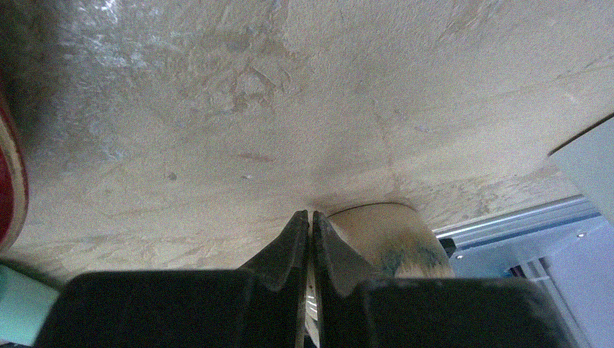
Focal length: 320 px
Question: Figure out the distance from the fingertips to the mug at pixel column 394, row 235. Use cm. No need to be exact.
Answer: approx 6 cm

